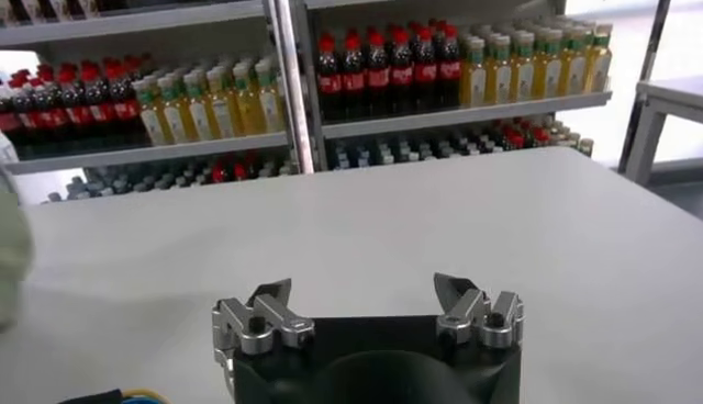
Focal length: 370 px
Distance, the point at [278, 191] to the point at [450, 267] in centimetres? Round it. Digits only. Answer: 30
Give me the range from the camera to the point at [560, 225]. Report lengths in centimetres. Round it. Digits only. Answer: 41
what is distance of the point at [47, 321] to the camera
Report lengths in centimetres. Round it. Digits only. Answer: 36
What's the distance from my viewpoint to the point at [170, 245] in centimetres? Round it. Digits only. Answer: 46
